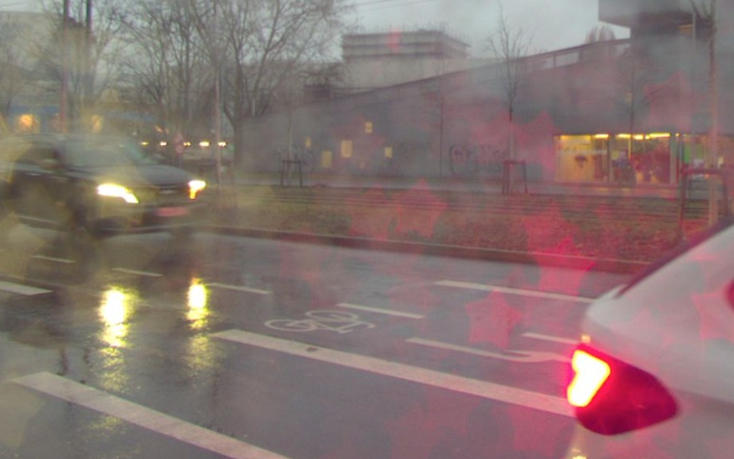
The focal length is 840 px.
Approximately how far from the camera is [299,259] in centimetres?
1105

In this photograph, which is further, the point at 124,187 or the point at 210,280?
the point at 210,280

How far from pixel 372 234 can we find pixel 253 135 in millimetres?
54584

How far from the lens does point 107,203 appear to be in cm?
1268

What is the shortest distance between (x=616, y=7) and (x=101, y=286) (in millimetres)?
36309

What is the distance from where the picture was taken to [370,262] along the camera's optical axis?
11.2m

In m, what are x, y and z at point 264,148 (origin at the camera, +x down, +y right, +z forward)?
(-6.08, -7.92, 65.21)

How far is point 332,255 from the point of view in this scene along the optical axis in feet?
38.1

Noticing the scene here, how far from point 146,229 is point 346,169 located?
45636 mm

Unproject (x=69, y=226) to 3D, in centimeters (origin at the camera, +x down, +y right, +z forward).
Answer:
(-6, -441, 1281)

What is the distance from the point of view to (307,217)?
55.2 feet

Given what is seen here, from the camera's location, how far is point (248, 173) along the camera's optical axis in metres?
66.7

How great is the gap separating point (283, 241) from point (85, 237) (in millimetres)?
2883

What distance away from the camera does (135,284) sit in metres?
12.9

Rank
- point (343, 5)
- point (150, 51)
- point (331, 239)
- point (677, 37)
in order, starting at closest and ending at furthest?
point (331, 239) → point (677, 37) → point (150, 51) → point (343, 5)

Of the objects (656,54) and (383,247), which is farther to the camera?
(656,54)

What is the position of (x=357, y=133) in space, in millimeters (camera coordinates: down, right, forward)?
(-6488, -658, 57489)

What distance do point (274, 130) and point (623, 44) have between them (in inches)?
1177

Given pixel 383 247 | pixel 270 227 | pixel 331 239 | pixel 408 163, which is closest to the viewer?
pixel 383 247

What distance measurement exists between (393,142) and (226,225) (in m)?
40.5

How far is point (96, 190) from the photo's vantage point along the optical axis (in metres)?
12.7

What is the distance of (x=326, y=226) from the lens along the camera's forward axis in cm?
1442

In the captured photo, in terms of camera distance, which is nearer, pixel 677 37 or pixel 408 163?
pixel 677 37
